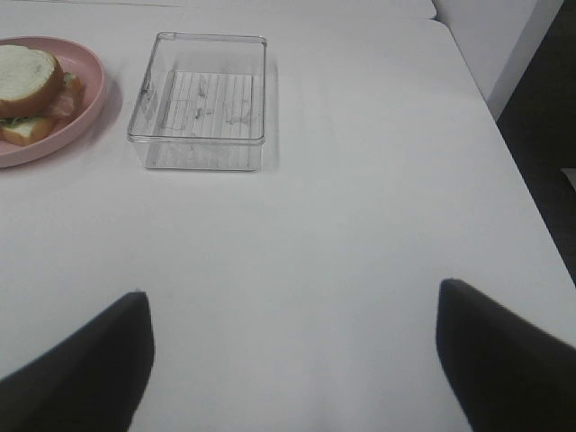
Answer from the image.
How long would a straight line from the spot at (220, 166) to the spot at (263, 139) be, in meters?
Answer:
It comes to 0.056 m.
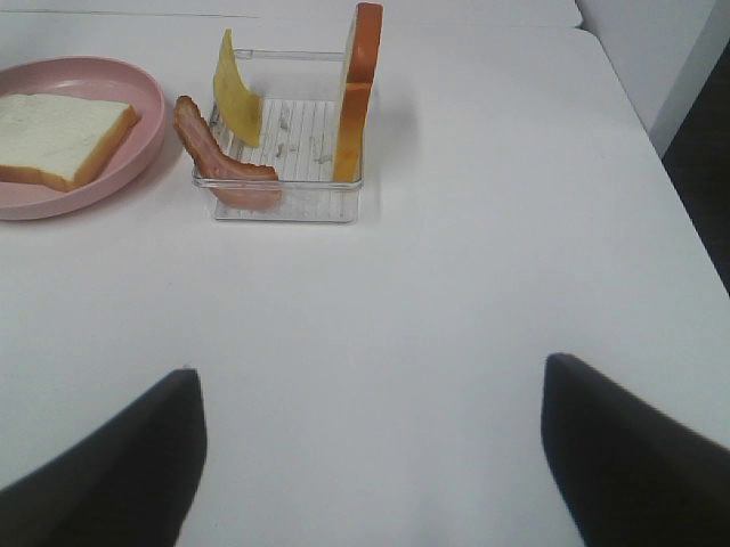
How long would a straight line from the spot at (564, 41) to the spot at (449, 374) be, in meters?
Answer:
It comes to 0.455 m.
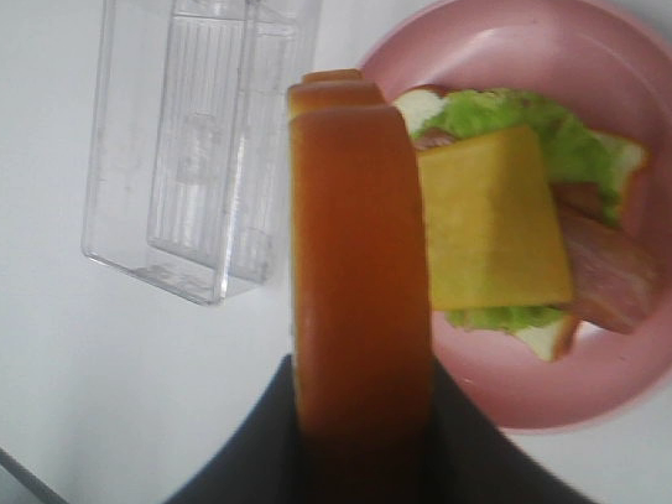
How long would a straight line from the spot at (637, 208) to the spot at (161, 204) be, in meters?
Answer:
It comes to 0.324 m.
